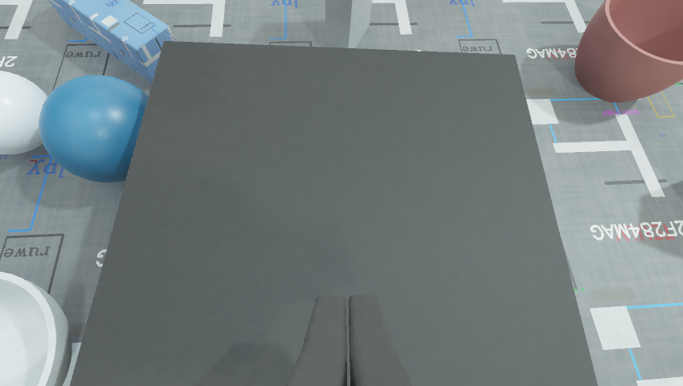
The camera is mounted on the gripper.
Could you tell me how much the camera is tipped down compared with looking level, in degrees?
66
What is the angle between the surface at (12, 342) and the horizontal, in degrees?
0
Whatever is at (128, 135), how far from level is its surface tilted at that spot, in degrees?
62
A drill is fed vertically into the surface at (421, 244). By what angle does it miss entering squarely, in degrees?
0
